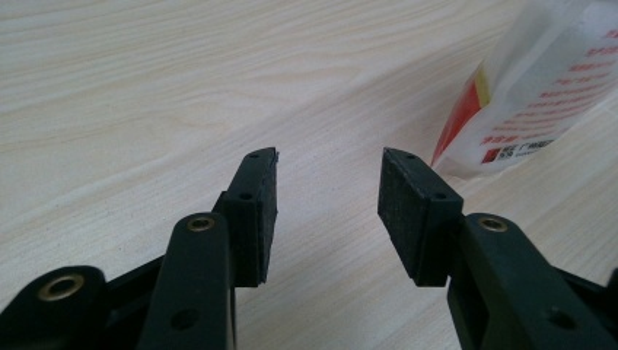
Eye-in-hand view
Q: Checking: how far is the surface at (16, 63) from my camera right now?
A) 11.5 inches
B) 6.9 inches
A: B)
Q: Compare the depth of the surface at (589, 156) and the surface at (338, 216). Which is farther?
A) the surface at (589, 156)
B) the surface at (338, 216)
A: A)
Q: Compute the depth of the surface at (405, 110) in camera coordinates.
A) 16.2 inches
B) 7.6 inches
C) 3.5 inches
D) 1.6 inches
A: B)
Q: Straight-line distance, the surface at (287, 199) to the surface at (147, 76)?
A) 9.6 inches
B) 6.5 inches
C) 4.4 inches
D) 14.1 inches
A: C)
Q: What's the camera depth reading for the surface at (147, 76)?
A) 13.1 inches
B) 7.2 inches
A: B)
